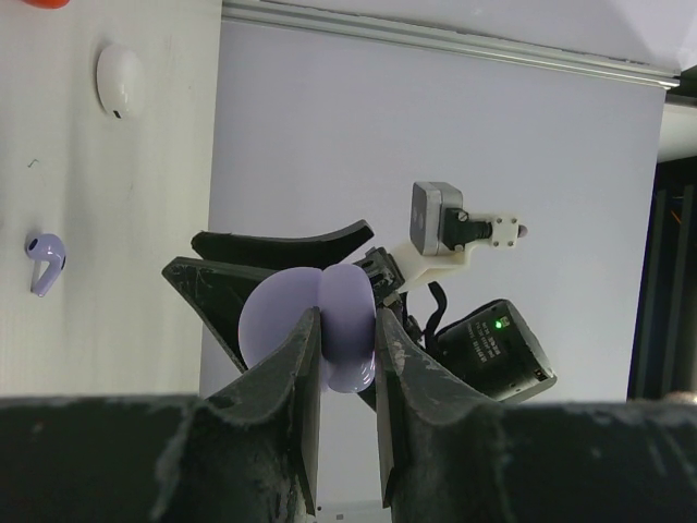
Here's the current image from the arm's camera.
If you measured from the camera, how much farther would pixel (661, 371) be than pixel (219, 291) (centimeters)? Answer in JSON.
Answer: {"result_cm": 175}
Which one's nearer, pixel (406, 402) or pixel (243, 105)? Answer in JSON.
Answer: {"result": "pixel (406, 402)"}
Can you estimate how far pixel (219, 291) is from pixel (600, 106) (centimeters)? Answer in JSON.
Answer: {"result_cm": 93}
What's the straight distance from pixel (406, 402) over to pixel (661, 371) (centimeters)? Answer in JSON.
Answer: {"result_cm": 244}
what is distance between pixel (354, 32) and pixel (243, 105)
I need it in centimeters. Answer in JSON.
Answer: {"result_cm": 24}
